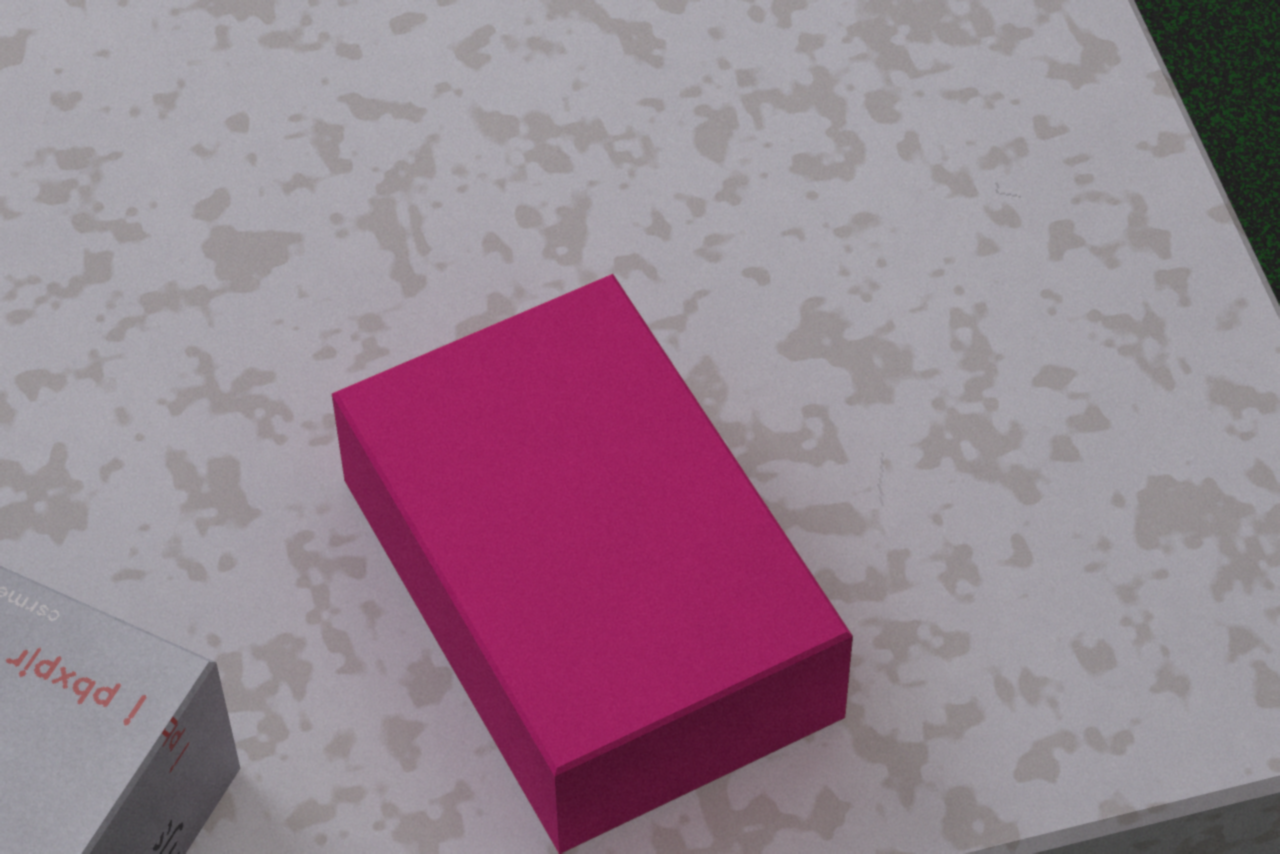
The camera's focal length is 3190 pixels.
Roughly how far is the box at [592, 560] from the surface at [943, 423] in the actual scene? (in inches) 3 inches
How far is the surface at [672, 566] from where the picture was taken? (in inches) 20 inches
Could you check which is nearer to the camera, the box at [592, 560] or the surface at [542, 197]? the box at [592, 560]
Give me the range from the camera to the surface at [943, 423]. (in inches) 22 inches
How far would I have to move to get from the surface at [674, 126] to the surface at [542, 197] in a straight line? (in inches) 1 inch
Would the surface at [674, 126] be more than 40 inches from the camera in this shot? no
